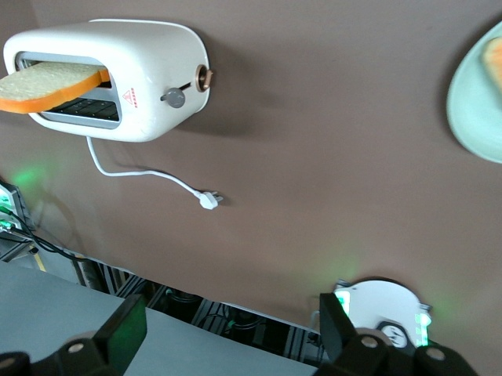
how much up/down does the arm need to go, in the tool frame, to face the copper-rimmed dial located at column 205, row 77 straight on
I need it in mm.
up 180 mm
Does reaching the copper-rimmed dial located at column 205, row 77 mean moving the hand left or right?
left
How far away does the copper-rimmed dial located at column 205, row 77 sit from the point where this was shot, in mm?
447 mm
